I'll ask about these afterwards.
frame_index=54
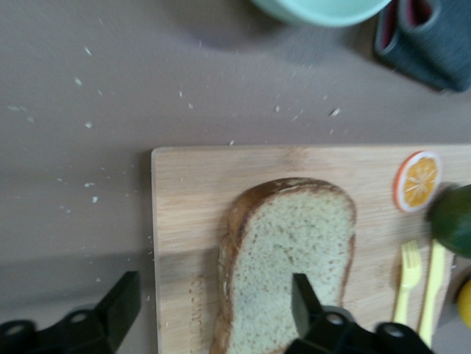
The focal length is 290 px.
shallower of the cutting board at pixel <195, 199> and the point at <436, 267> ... the cutting board at pixel <195, 199>
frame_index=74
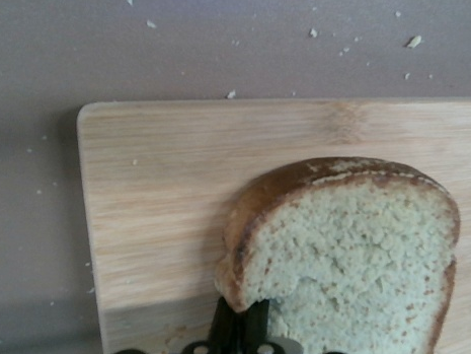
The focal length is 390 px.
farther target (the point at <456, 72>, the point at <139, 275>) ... the point at <456, 72>
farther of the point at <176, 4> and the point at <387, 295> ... the point at <387, 295>
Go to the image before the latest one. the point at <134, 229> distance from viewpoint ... 187 mm
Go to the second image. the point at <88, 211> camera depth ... 137 mm
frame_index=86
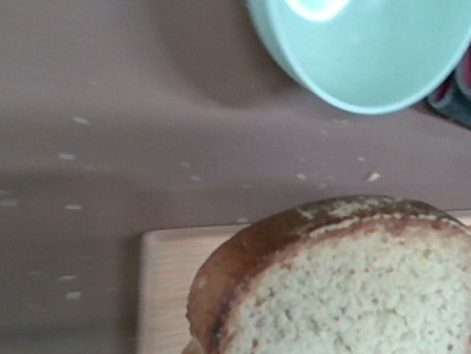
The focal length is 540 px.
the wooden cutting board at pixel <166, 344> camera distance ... 273 mm
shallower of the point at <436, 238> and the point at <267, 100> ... the point at <436, 238>
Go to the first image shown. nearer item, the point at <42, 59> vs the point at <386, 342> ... the point at <386, 342>
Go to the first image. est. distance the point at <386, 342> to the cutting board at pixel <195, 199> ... 126 mm
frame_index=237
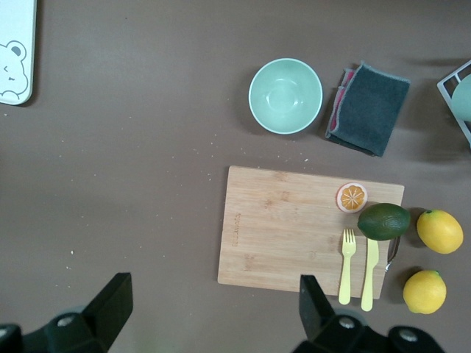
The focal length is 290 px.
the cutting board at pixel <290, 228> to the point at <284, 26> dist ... 365 mm
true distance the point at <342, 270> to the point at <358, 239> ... 69 mm
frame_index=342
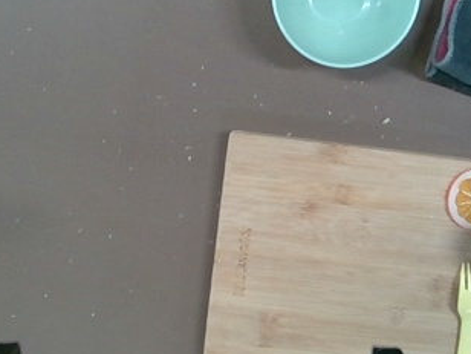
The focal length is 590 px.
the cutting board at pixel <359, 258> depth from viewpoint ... 554 mm
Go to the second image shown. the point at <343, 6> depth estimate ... 156 mm
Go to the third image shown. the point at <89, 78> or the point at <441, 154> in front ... the point at <89, 78>
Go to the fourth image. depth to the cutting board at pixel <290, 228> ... 541 mm
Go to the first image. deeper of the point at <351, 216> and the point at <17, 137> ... the point at <351, 216>
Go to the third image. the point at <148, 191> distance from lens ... 263 mm
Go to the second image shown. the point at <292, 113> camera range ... 149 mm
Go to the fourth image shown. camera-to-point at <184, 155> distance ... 533 mm
